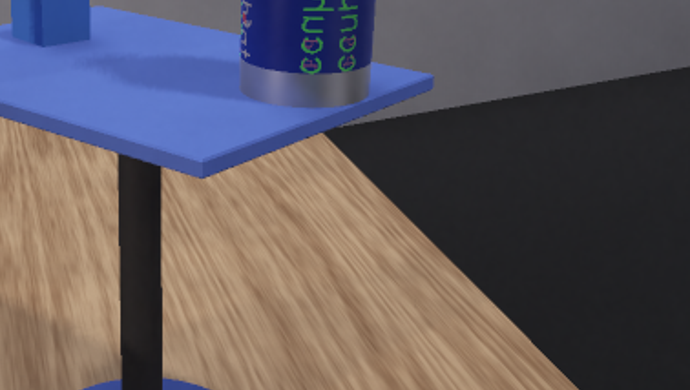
Given 50 in, is point column 37, row 70 nearer the camera than that? Return a boolean.
true

Point column 586, row 259 vs the cube located at column 50, row 10: is the first one nearer the camera? Return a boolean.
false

More than 10 in between the camera and point column 353, row 59? Return a boolean.
true

Give me the range from the camera to point column 15, row 17. (Unit: inches) Leave out the unit.
22.4

